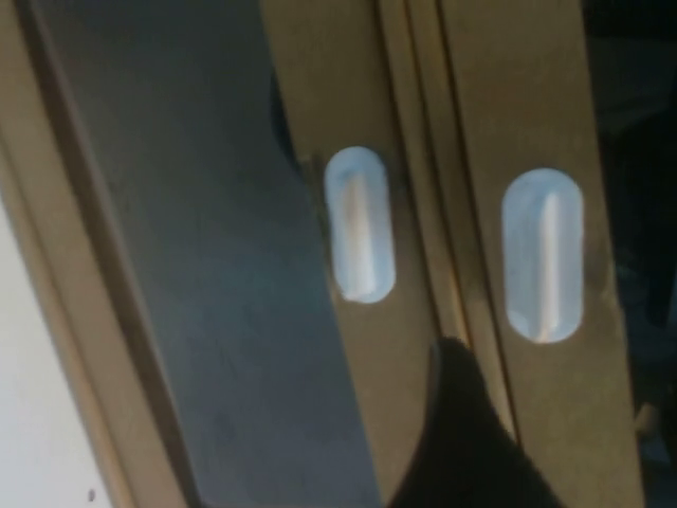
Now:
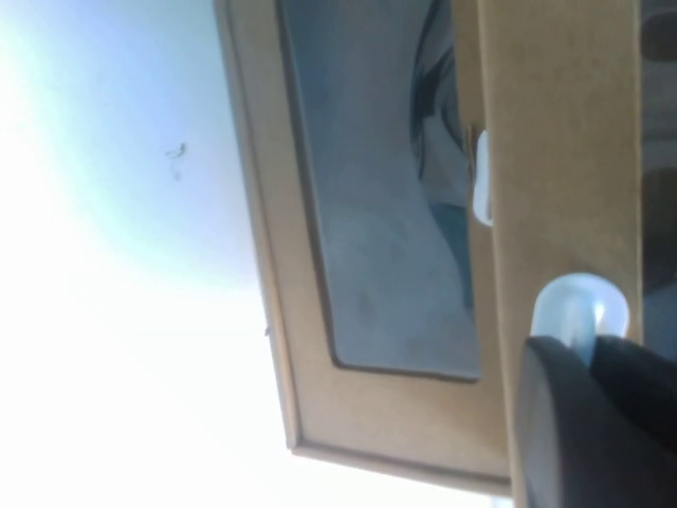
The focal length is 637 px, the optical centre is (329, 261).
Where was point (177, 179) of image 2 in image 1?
out of view
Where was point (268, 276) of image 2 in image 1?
[87, 400]
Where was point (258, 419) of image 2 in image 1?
out of view
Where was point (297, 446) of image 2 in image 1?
out of view
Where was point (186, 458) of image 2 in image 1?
out of view
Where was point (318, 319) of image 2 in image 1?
[166, 451]
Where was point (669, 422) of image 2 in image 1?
on the gripper
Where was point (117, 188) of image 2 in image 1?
out of view
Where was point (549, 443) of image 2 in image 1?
on the gripper
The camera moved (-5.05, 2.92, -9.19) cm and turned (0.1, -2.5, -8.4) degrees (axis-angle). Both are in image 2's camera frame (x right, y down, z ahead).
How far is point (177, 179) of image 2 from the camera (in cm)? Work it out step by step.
Match in image 1: out of view, so can't triangulate
Estimated depth ≈ 27.2 cm
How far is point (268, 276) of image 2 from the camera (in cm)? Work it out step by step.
Match in image 1: (87, 400)
Lens distortion: small
Corrected for the turn = (87, 400) rotated by (-0.1, 2.5, 8.4) degrees = (101, 365)
Shift in x = 101 − 268 = -167 px
Pixels from centre = 101 − 329 = -228 px
Depth = (focal length × move right − pixels from centre × move ahead) ÷ shift = (637 × (-5.05) − (-228) × (-9.19)) ÷ (-167) = (-3216.85 − 2095.32) ÷ (-167) = -5312.17 ÷ (-167) = 31.8 cm
